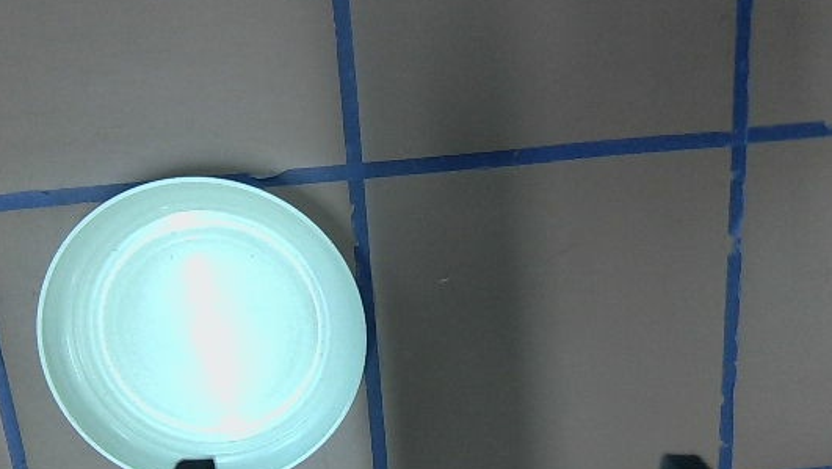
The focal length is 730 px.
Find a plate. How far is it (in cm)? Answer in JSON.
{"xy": [202, 333], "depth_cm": 46.2}
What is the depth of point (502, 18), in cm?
43.0
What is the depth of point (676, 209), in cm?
46.3
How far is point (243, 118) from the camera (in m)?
0.44
